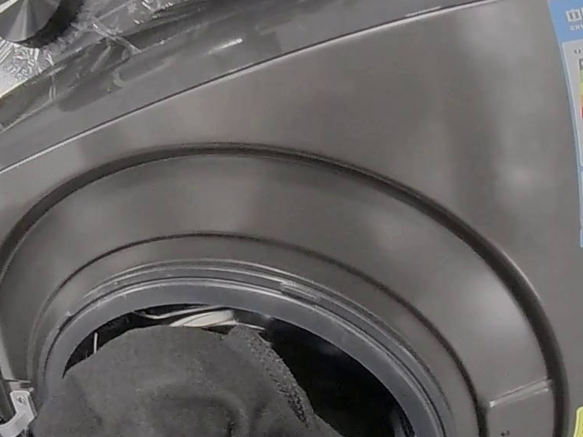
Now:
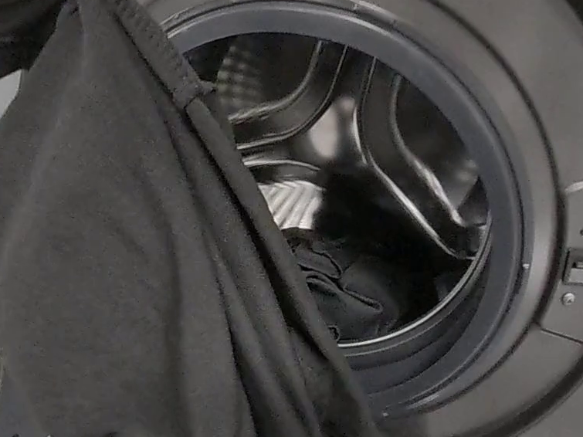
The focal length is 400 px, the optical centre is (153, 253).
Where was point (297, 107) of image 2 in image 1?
hidden
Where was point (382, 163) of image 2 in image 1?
hidden
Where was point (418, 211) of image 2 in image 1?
hidden
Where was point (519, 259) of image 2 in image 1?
out of view
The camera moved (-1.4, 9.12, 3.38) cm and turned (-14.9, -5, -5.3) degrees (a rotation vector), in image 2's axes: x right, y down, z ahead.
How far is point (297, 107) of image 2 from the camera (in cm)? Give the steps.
Same point in image 1: hidden, so can't triangulate
Depth by eye ≈ 47.3 cm
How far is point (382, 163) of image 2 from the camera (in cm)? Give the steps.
Same point in image 1: hidden, so can't triangulate
Depth by eye ≈ 44.6 cm
